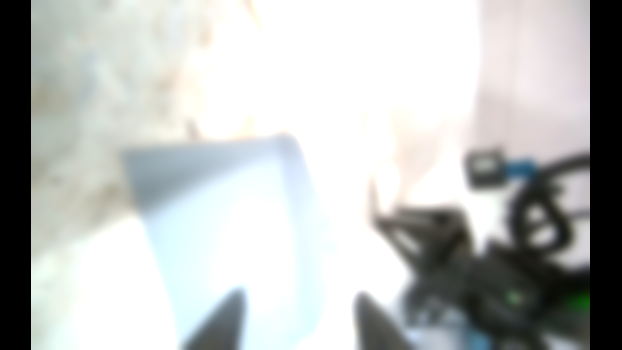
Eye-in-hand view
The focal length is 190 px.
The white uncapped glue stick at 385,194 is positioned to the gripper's right.
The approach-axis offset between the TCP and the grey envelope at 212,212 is 0.071 metres.
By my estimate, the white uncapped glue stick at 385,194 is 0.270 metres from the camera.
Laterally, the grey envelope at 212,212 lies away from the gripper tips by 0.069 metres left.
